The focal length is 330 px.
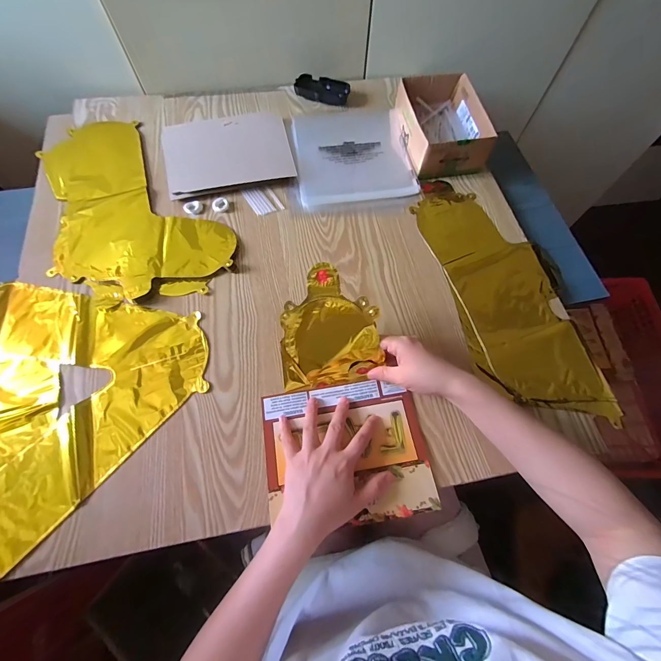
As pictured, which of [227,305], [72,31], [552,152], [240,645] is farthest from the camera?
[552,152]

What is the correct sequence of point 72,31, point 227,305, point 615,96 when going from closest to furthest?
point 227,305
point 72,31
point 615,96

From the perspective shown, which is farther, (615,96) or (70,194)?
(615,96)

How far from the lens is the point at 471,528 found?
0.520 meters

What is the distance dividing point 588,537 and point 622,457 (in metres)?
0.651

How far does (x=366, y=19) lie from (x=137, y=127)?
19.31 inches

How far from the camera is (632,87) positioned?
1.037 meters

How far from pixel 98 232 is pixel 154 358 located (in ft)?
0.814

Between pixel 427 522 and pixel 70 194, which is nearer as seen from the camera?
pixel 427 522

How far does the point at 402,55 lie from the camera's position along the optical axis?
83.1 centimetres

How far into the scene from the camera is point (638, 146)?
3.591 feet

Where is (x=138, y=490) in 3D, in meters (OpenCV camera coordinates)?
(-0.224, 0.186, 0.384)

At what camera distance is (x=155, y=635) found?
1.156 metres

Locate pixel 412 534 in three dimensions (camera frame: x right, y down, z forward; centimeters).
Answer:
(12.3, 30.6, 49.6)

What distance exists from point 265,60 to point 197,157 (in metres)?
0.258

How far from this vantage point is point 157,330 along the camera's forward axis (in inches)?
18.44

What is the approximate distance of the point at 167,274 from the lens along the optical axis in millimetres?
504

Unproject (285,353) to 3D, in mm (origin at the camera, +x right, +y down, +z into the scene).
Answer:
(-59, 30, 431)

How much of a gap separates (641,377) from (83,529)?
3.939ft

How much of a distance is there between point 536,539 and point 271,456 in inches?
22.57

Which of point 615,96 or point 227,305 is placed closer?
point 227,305

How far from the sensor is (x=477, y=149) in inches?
22.12

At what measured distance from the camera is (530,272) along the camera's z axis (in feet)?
1.746
